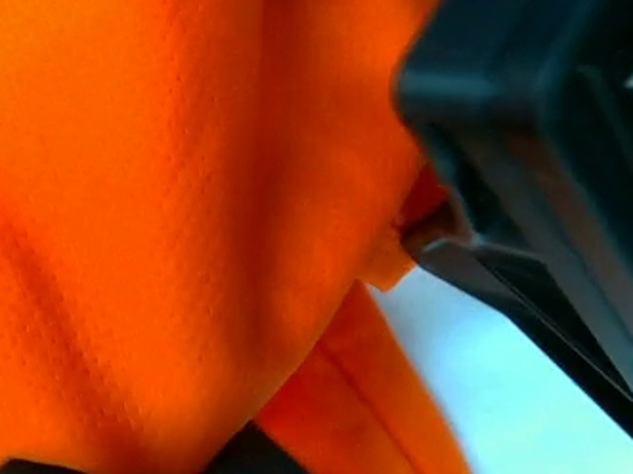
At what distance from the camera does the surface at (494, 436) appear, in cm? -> Somewhere near 20.4 cm.
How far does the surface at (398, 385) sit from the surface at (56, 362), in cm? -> approx 11.7 cm
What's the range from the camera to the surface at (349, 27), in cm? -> Depth: 13.0 cm.
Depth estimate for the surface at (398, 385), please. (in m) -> That's 0.195 m.
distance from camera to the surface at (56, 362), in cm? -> Roughly 9.5 cm.
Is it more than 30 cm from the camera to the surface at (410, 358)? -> No
